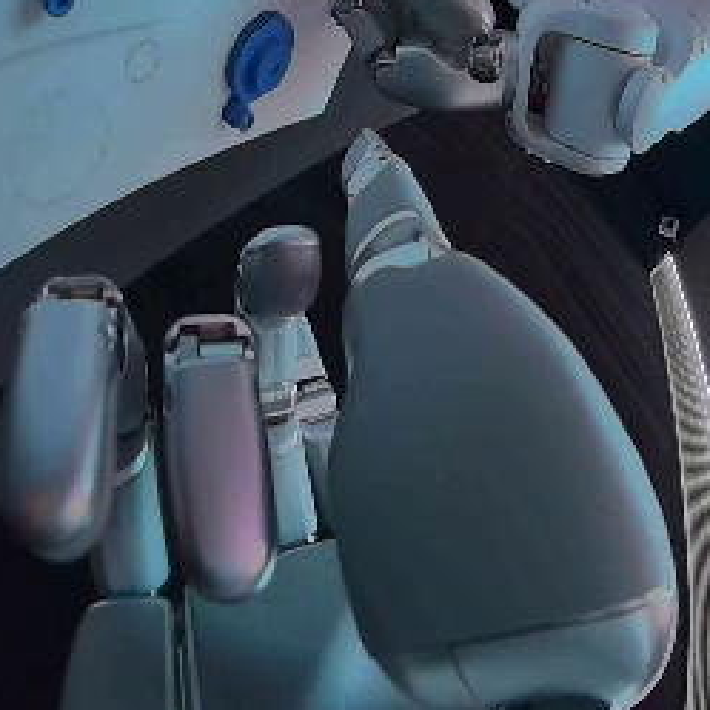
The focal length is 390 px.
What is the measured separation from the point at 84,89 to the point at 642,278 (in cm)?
310.8

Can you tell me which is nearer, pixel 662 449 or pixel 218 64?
pixel 218 64

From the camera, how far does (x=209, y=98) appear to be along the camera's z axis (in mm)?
245

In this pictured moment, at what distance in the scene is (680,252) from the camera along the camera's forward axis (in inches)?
90.67

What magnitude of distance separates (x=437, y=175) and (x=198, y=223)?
1287 millimetres

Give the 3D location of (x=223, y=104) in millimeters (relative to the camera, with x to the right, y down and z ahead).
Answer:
(-104, -153, 262)

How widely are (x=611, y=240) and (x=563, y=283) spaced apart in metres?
1.063

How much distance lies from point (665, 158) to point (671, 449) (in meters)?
1.908

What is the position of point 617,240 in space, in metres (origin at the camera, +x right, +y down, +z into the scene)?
(1.871, -0.622, 2.298)

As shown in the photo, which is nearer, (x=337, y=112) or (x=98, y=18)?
(x=98, y=18)

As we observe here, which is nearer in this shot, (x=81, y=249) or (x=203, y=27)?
(x=203, y=27)

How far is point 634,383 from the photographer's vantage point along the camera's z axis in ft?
5.209

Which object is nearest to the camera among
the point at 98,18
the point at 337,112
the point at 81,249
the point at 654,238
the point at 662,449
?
the point at 98,18

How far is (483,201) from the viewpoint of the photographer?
1543 millimetres

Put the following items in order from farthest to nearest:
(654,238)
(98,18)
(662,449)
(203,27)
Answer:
(654,238) > (662,449) > (203,27) > (98,18)

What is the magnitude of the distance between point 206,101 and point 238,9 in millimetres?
60

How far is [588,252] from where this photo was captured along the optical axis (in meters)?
1.927

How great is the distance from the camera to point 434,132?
62.39 inches

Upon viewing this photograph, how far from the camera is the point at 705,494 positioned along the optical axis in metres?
1.201

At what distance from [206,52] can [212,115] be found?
52 millimetres

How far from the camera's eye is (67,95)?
5.77 inches

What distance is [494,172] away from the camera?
5.621 ft

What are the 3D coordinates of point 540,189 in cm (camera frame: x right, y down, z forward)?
(104.2, -73.4, 192.1)
